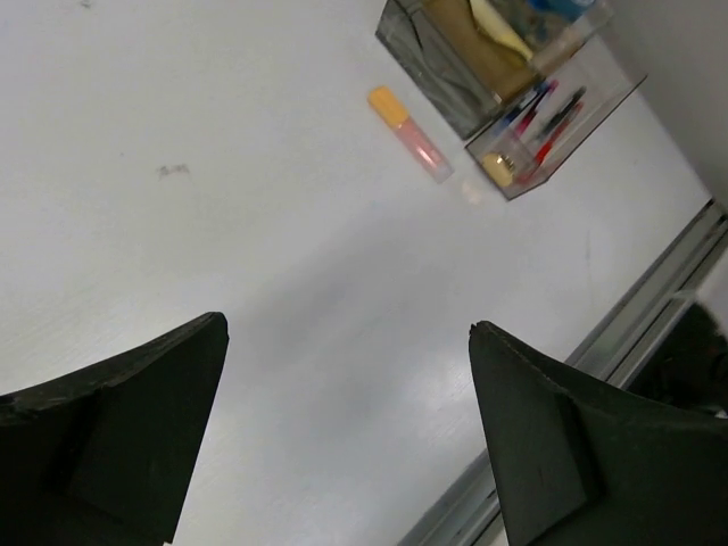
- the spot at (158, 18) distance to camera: 16.1 inches.
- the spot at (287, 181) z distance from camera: 16.5 inches.
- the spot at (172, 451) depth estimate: 4.3 inches.
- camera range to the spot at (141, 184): 14.9 inches.
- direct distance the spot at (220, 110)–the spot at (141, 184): 3.9 inches.
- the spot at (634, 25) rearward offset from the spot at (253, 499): 9.0 inches.
